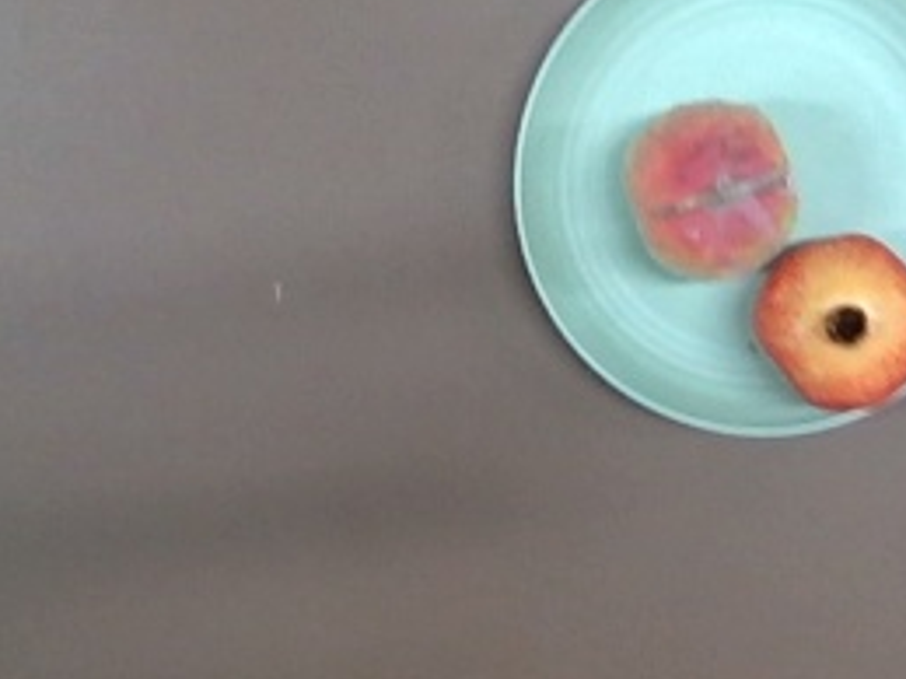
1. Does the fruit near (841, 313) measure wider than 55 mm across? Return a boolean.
True
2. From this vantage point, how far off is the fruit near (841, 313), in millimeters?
Maybe 563 mm.
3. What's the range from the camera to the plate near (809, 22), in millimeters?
That's 603 mm.
